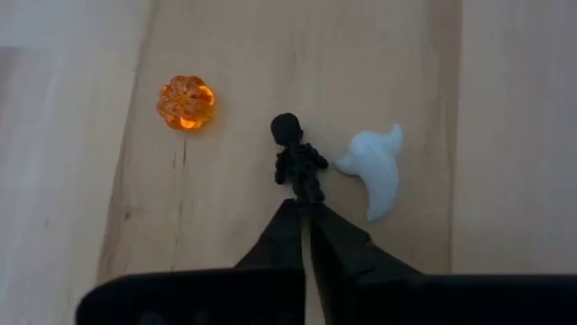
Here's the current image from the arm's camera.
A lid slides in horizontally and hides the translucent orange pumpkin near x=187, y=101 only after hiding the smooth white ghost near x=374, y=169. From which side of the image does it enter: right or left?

right

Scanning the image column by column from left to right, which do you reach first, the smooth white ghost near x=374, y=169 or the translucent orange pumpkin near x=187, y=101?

the translucent orange pumpkin

